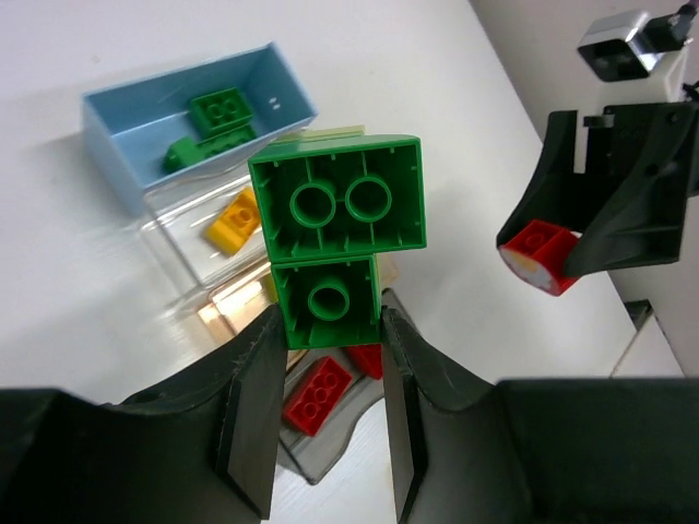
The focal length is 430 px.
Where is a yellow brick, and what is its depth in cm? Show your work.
Pixel: (236, 224)
Endpoints: (224, 209), (251, 233)
Size in pixels = √((251 - 224)² + (233 - 209)²) = 36 px
True size ≈ 3.1 cm
Distance from the camera = focal length · true size / size in pixels = 430 · 3.1 / 36 = 37.0 cm
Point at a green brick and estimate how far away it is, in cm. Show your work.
Pixel: (335, 197)
Endpoints: (259, 205), (422, 188)
Size in pixels = √((422 - 259)² + (205 - 188)²) = 164 px
True size ≈ 4.8 cm
Distance from the camera = focal length · true size / size in pixels = 430 · 4.8 / 164 = 12.6 cm
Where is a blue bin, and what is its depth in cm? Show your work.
Pixel: (132, 120)
Endpoints: (97, 162), (287, 65)
Size in pixels = √((287 - 97)² + (162 - 65)²) = 213 px
True size ≈ 17.5 cm
Distance from the camera = focal length · true size / size in pixels = 430 · 17.5 / 213 = 35.3 cm
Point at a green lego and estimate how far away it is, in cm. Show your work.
Pixel: (220, 111)
Endpoints: (193, 121), (245, 102)
Size in pixels = √((245 - 193)² + (121 - 102)²) = 55 px
True size ≈ 5.2 cm
Distance from the camera = focal length · true size / size in pixels = 430 · 5.2 / 55 = 40.7 cm
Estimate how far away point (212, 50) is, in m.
0.423
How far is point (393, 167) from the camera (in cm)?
12.4
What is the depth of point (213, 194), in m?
0.387
